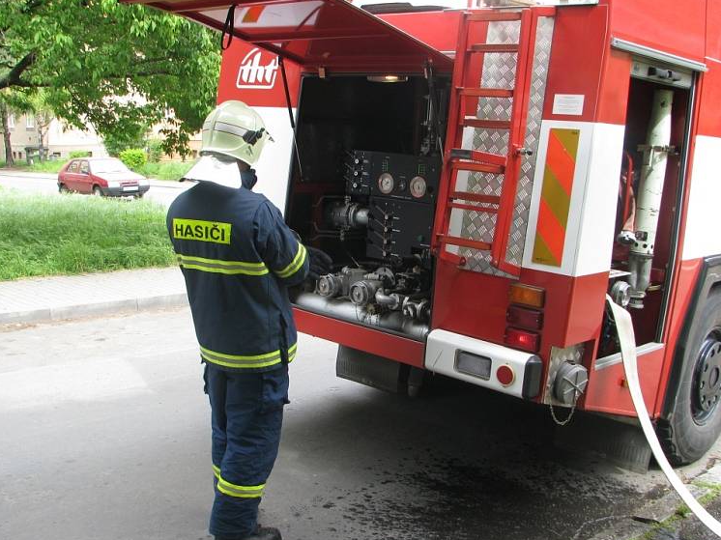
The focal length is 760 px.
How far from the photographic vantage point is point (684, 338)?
4.27 metres

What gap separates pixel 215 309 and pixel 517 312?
141cm

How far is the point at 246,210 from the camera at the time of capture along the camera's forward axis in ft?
10.3

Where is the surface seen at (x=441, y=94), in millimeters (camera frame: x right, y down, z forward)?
(467, -1019, 4418)

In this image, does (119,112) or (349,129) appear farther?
(119,112)

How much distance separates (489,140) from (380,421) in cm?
235

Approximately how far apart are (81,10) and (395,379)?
24.6 ft

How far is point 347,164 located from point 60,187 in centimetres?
2459

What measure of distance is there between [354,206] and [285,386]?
1.96 meters

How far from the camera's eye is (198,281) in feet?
10.8

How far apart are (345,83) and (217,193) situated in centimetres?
231

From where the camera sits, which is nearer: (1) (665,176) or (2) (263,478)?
(2) (263,478)

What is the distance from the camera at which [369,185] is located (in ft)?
16.1

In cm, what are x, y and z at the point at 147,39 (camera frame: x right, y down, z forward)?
(-281, -304, 999)

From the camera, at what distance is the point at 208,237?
10.4ft

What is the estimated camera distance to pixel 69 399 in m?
5.46

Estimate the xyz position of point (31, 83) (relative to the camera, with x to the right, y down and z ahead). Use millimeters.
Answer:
(-4862, -2756, 11192)

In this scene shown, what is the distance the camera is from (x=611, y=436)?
14.3ft

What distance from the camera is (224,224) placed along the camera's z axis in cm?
312

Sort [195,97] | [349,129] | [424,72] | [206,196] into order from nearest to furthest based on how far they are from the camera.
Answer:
[206,196], [424,72], [349,129], [195,97]

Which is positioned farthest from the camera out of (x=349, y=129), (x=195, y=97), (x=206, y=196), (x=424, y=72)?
(x=195, y=97)

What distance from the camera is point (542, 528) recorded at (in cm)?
384

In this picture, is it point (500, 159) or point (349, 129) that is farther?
point (349, 129)
